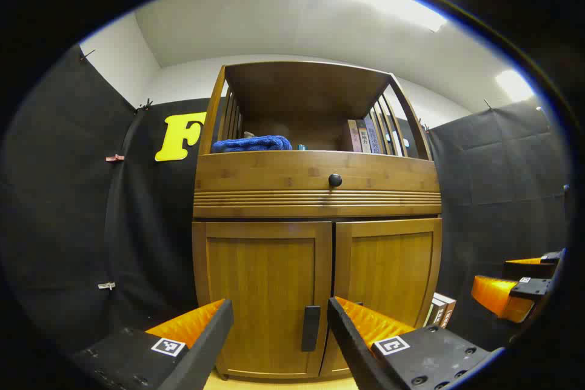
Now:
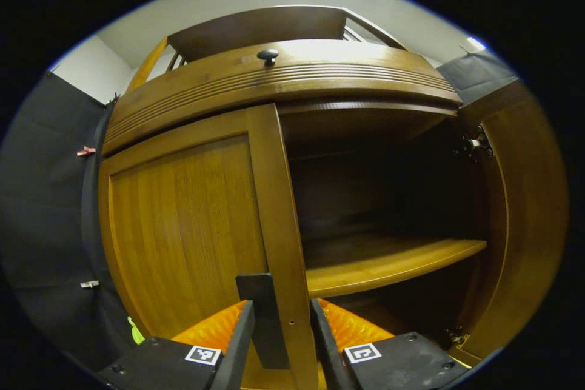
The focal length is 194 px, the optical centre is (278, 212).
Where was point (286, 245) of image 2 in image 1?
[323, 294]
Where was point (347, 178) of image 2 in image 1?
hidden
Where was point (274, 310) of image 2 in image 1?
[316, 322]
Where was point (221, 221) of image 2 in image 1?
[294, 281]
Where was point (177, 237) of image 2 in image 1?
[265, 286]
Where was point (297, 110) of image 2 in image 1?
[342, 226]
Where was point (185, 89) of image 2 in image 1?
[273, 188]
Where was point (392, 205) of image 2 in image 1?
hidden
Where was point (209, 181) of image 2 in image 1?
[290, 261]
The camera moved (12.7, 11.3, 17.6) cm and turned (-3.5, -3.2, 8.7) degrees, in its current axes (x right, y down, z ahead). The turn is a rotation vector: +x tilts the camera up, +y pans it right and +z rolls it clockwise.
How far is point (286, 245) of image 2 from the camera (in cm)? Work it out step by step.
Same point in image 1: (323, 294)
Lens distortion: too large to triangulate
Depth ≈ 17.7 cm
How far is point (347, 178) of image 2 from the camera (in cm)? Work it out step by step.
Same point in image 1: hidden, so can't triangulate
Depth ≈ 49.1 cm
